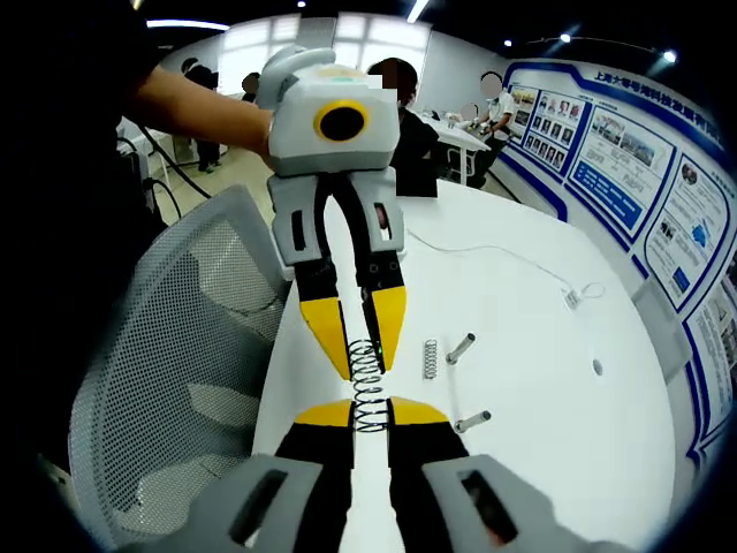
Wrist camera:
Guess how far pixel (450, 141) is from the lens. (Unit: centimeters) 177.8 cm.
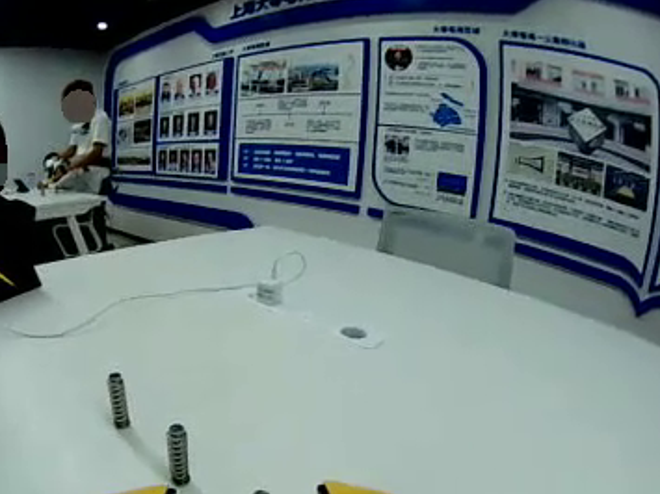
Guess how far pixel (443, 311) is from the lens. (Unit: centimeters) 75.1 cm.
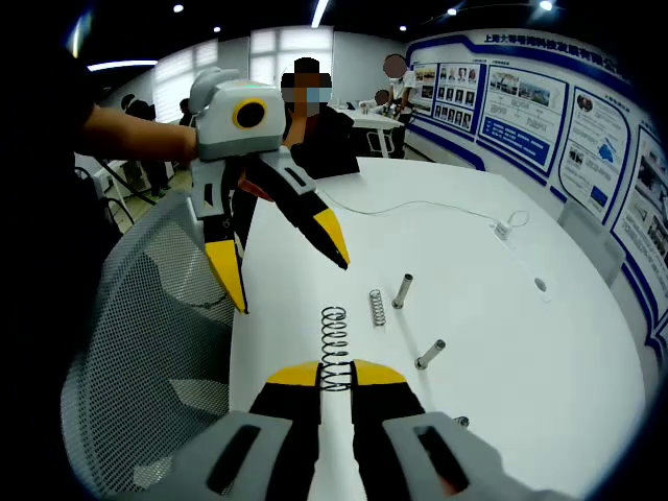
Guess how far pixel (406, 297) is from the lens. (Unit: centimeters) 31.0 cm.
